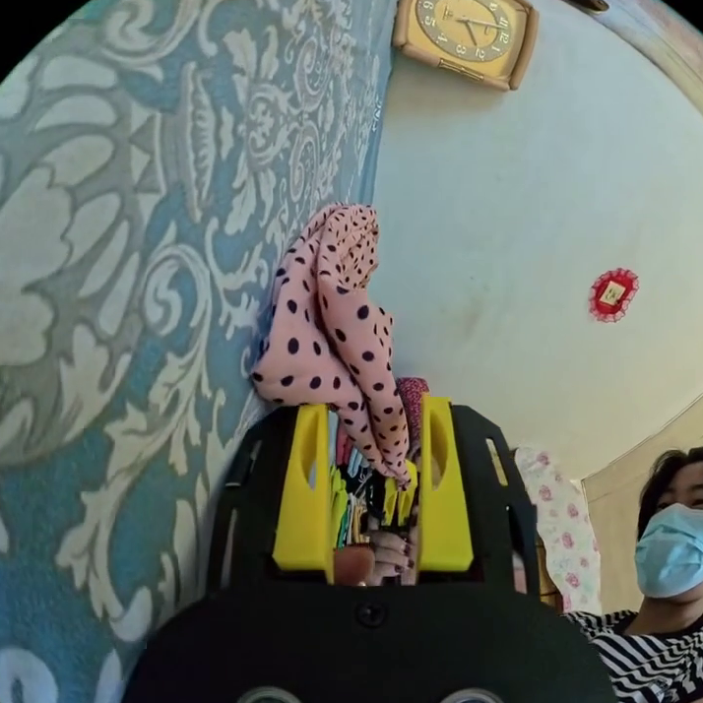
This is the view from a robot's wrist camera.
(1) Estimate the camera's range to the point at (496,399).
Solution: roughly 150.4 centimeters
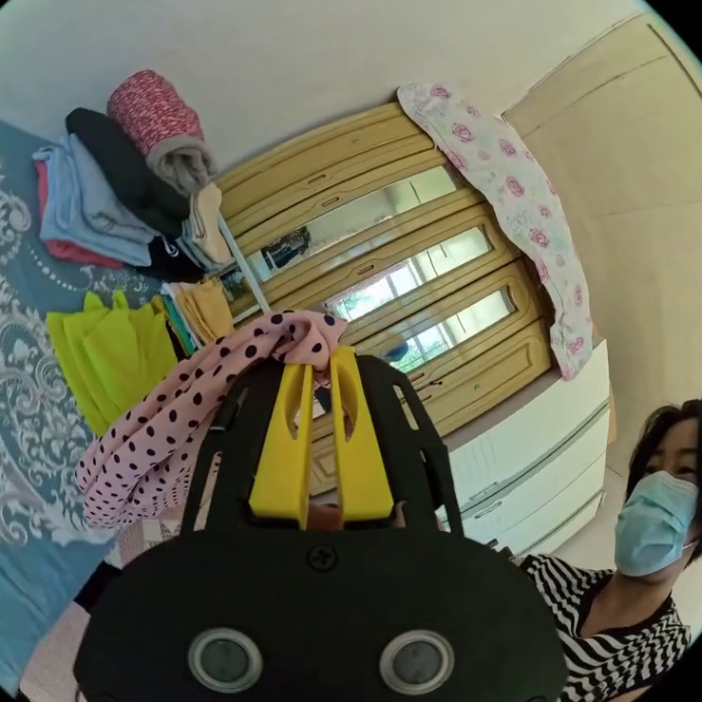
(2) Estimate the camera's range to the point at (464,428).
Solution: roughly 152.8 centimeters
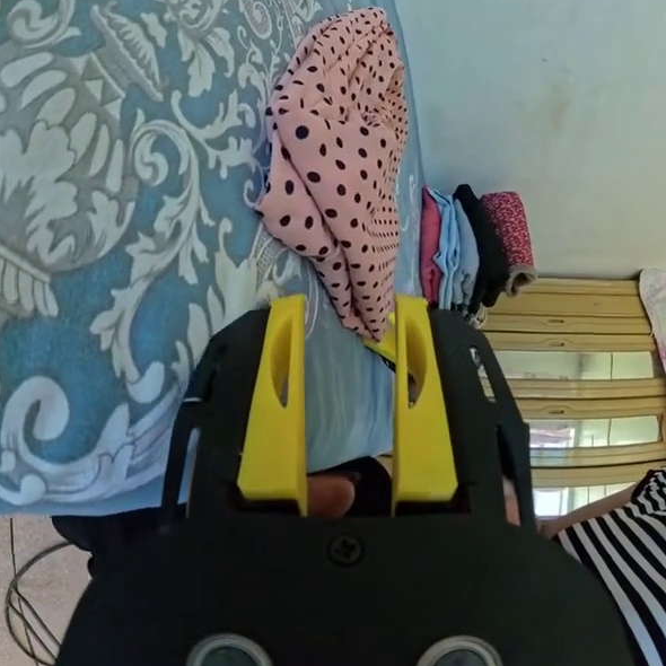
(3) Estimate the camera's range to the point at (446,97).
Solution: roughly 80.3 centimeters
